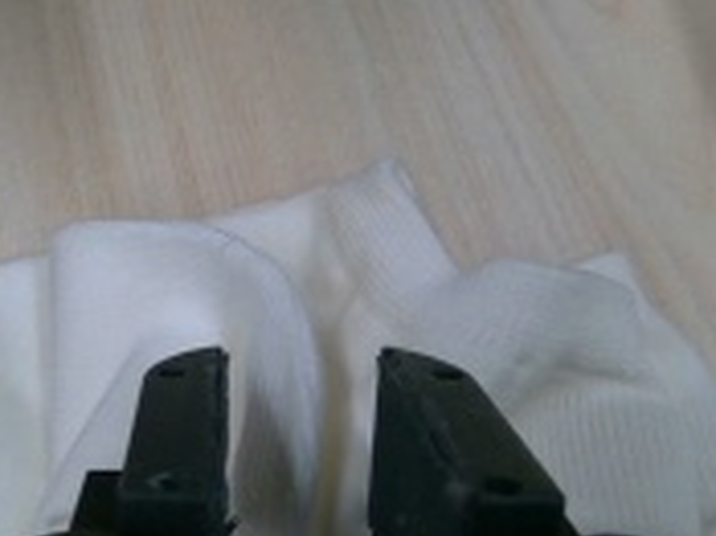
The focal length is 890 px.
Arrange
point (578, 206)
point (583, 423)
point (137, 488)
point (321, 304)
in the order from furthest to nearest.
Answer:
point (578, 206) > point (321, 304) > point (583, 423) > point (137, 488)

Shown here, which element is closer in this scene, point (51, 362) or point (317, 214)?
point (51, 362)

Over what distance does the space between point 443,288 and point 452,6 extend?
66 millimetres

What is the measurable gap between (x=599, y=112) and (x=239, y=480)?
0.101 metres

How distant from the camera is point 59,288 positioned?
0.127 meters

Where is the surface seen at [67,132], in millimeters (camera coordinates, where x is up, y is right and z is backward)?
(25, -53, -158)

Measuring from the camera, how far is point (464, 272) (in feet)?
0.468

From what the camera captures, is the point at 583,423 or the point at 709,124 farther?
the point at 709,124

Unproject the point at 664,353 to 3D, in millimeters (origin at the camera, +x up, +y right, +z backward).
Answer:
(-13, 44, -137)

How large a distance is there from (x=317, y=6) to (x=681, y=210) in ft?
0.248

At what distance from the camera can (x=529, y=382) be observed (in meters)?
0.122

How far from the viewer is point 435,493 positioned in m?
0.079

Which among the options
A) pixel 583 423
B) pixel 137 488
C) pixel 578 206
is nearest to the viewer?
pixel 137 488

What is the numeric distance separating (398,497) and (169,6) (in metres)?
0.116

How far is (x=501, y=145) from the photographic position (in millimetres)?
169

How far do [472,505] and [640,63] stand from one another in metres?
0.128

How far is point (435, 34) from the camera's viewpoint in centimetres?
17.6

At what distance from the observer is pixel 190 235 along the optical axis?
0.132 m

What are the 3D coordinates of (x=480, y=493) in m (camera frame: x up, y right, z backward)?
(-0.018, 0.010, -0.073)

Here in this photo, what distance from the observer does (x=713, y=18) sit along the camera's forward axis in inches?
7.28

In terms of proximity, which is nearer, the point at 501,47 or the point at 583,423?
the point at 583,423

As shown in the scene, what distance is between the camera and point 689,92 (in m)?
0.178

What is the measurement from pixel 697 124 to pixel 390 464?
0.359 ft
